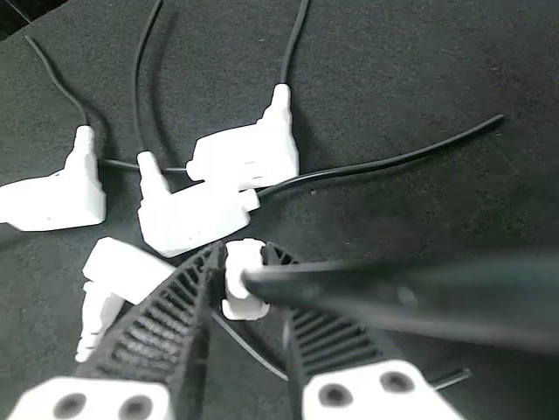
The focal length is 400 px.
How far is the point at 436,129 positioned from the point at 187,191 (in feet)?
0.418

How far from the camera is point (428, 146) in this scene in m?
0.195

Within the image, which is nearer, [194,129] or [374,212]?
[374,212]

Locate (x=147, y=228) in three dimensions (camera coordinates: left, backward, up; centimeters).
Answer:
(6.2, -19.2, -1.2)

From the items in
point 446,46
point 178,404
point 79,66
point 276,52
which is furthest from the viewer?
point 79,66

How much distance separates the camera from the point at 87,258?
225 mm

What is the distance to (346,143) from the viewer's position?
0.209 meters

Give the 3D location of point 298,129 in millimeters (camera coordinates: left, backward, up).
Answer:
(-13, -219, 42)

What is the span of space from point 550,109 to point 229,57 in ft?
0.579

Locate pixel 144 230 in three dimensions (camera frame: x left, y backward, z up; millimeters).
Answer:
(63, -194, -13)

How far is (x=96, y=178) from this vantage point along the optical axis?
228mm

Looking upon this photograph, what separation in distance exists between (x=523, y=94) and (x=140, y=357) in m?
0.204

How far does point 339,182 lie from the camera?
0.663 feet

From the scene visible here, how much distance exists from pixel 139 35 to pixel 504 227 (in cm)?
25.3

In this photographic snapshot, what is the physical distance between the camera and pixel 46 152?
26.1 cm

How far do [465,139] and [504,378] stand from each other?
106 mm

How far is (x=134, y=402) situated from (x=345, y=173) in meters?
0.152

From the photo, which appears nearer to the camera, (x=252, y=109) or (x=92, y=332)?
(x=92, y=332)

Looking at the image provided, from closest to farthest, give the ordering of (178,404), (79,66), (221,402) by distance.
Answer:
(178,404) < (221,402) < (79,66)

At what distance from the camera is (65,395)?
7.2 cm

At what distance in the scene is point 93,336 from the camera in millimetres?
193

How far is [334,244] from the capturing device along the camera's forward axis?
192 millimetres

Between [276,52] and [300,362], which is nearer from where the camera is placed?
[300,362]
